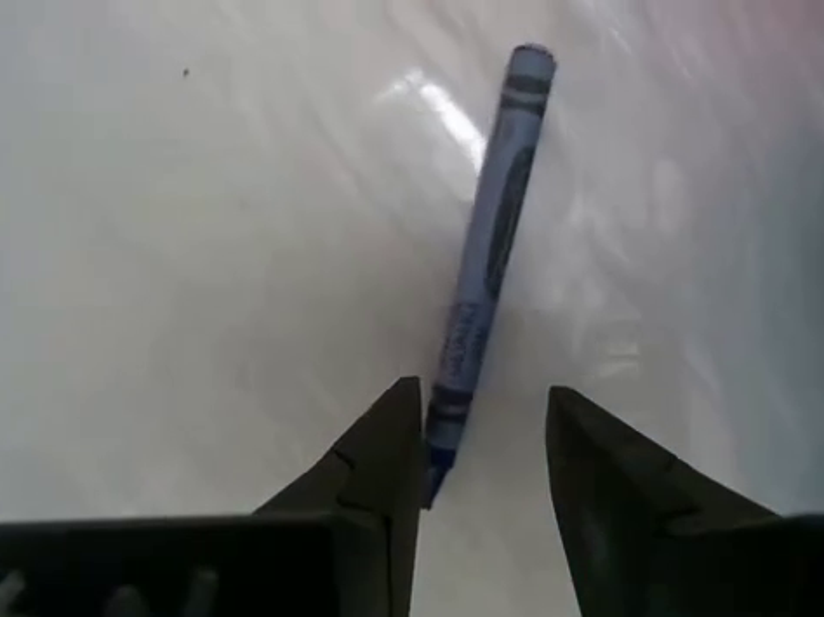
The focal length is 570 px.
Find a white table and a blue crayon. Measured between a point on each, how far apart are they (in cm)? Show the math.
White table: pixel (132, 261), depth ≈ 10.6 cm
Blue crayon: pixel (484, 261), depth ≈ 10.7 cm
Gap across the image ≈ 6.6 cm
Depth gap = 10.7 - 10.6 = 0.1 cm
Total distance = √(gap across the image² + depth gap²) = √(6.6² + 0.1²) = 6.6 cm
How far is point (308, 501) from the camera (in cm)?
6.3
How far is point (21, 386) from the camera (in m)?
0.106
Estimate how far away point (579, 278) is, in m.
0.107
